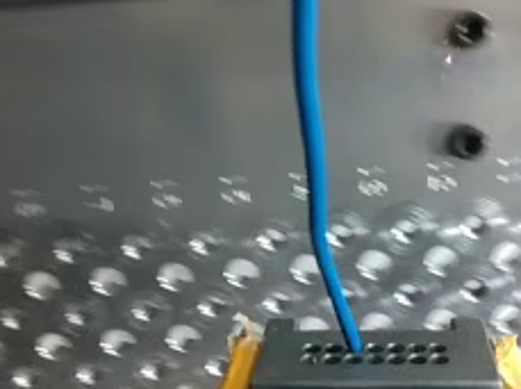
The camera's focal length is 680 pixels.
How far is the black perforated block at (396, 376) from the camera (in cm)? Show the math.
True size ≈ 4.2 cm
Edges: (253, 376), (499, 376)
Size in pixels = 499 − 253 = 246 px
Distance = focal length × true size ÷ size in pixels = 680 × 4.2 ÷ 246 = 11.6 cm
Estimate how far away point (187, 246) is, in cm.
20.3
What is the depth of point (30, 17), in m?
0.18
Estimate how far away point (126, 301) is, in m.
0.21
